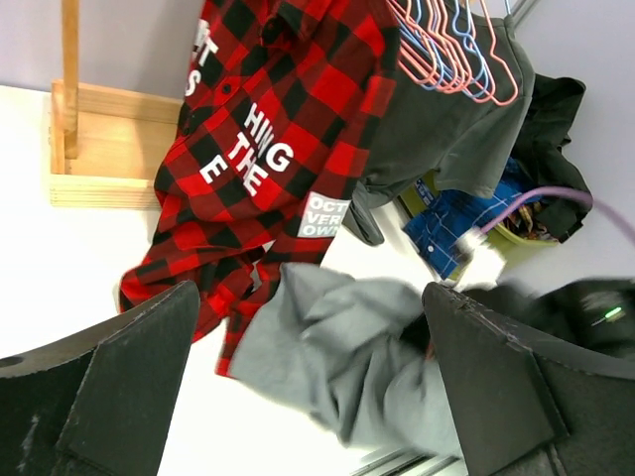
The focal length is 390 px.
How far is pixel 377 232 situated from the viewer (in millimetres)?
774

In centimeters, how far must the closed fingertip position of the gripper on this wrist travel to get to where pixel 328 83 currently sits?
28.1

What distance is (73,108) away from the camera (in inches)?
20.72

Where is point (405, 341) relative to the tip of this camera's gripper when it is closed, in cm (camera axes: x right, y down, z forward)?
(10.8, 10.4, 32.6)

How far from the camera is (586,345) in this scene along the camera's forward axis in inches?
13.33

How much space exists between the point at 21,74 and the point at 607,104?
1.086 meters

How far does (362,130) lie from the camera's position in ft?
1.212

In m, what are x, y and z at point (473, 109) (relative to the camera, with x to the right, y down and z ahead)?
(0.247, -0.211, 0.613)

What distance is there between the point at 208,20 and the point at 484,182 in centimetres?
47.8

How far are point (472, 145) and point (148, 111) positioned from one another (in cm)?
57.9

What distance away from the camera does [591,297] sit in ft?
1.172

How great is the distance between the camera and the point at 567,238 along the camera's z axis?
79.3cm

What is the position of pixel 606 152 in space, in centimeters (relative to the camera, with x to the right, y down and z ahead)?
(58.6, -18.2, 77.9)

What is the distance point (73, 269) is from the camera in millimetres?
491

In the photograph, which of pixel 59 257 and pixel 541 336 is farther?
pixel 59 257

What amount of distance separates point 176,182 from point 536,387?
0.476 meters

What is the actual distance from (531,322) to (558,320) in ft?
0.176

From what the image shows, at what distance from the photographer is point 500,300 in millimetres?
350

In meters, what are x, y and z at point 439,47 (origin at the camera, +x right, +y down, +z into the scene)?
(0.151, -0.245, 0.482)

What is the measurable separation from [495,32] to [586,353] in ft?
2.014

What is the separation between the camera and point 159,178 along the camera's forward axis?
504 millimetres

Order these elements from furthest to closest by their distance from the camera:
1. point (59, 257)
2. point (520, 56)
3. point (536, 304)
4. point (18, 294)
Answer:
point (520, 56)
point (59, 257)
point (18, 294)
point (536, 304)

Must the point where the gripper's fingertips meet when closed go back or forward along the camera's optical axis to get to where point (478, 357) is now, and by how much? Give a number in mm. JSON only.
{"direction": "back", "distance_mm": 47}

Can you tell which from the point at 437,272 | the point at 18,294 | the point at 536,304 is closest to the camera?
the point at 536,304

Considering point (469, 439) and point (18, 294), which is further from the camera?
point (18, 294)

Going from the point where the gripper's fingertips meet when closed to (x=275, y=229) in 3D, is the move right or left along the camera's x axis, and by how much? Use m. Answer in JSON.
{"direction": "left", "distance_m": 0.052}
